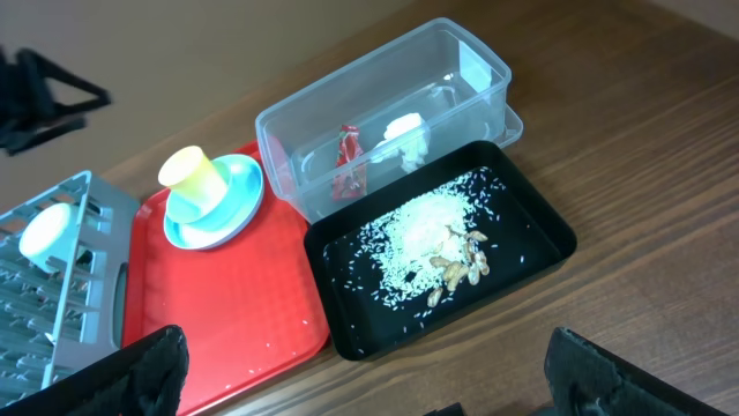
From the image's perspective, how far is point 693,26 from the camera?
50.2 centimetres

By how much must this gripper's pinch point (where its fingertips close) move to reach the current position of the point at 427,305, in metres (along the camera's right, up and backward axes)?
(0.068, -0.074, -0.317)

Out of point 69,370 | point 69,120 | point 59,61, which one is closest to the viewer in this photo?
point 69,120

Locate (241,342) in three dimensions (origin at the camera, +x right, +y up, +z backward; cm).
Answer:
(-15.4, -16.8, -46.2)

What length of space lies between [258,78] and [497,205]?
0.570 meters

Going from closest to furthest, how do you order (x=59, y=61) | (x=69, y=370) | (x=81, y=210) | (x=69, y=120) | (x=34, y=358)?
(x=69, y=120), (x=69, y=370), (x=34, y=358), (x=81, y=210), (x=59, y=61)

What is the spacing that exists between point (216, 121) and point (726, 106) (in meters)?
0.798

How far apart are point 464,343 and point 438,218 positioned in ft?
0.497

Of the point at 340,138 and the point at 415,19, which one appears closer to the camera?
the point at 340,138

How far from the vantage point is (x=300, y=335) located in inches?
17.36

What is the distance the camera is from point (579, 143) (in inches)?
18.19

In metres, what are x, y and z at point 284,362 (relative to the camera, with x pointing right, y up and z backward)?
(-0.093, -0.179, -0.429)

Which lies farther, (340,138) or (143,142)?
(143,142)

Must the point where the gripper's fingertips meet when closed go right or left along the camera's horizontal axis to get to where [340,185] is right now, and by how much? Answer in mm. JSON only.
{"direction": "left", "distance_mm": 31}

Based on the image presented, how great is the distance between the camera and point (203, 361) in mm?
465

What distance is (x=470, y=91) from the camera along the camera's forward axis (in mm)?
545

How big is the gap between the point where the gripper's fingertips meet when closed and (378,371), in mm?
329

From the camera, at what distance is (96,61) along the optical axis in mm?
660

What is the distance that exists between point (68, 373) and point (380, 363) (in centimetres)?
35.9

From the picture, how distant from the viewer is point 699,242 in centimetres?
36.0

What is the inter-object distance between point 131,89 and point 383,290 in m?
0.634

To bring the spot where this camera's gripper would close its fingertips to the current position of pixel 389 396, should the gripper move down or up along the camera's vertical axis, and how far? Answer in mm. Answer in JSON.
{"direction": "down", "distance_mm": 157}

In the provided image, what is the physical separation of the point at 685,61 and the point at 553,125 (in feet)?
0.600

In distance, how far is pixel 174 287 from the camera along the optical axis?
0.549m

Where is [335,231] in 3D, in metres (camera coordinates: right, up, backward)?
(-0.040, -0.033, -0.493)

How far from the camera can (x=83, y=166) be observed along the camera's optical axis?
2.604 ft

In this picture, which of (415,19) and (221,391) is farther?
(415,19)
